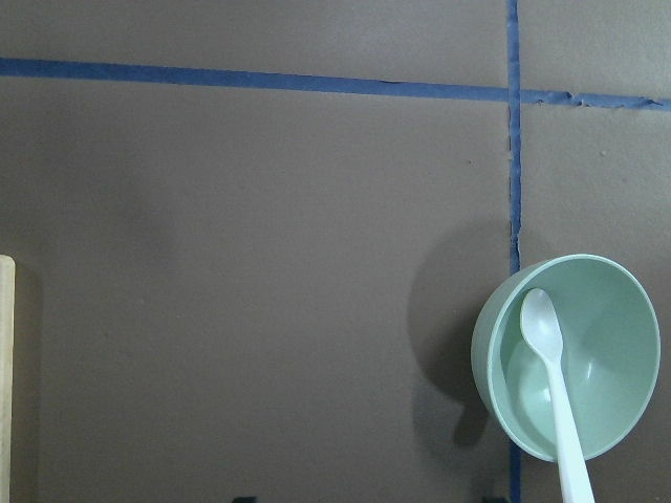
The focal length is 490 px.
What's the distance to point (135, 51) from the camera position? 11.3 in
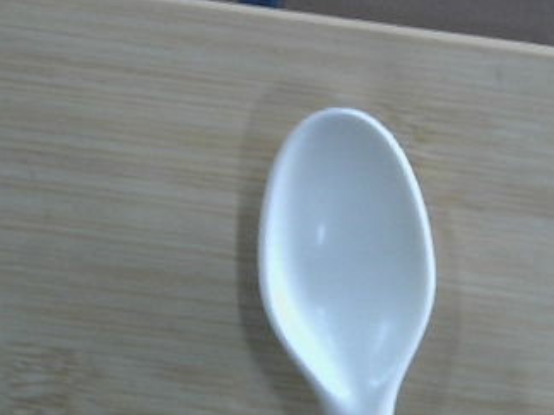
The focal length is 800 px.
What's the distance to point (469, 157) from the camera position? 6.2 in
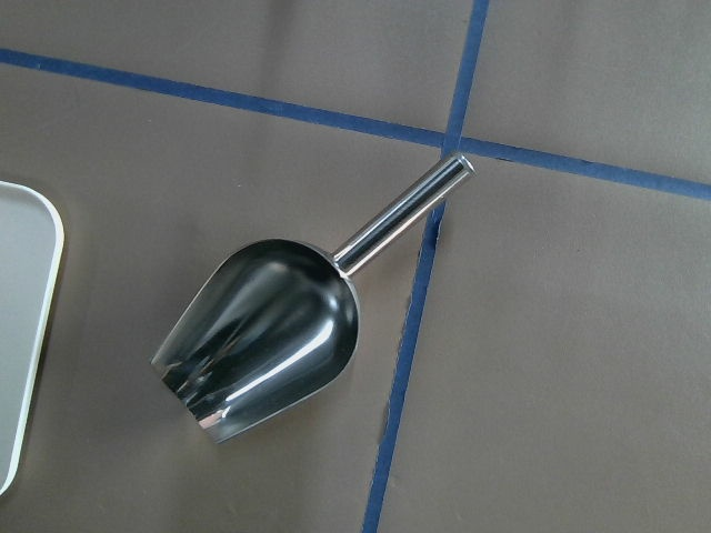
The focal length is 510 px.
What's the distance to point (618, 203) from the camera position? 13.3 in
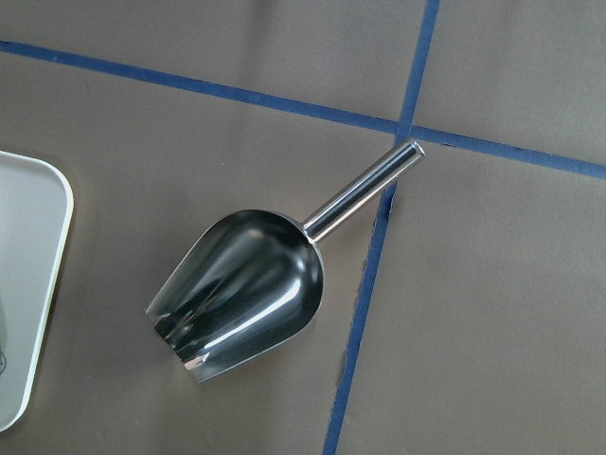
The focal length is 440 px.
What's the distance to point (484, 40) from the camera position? 13.4 in
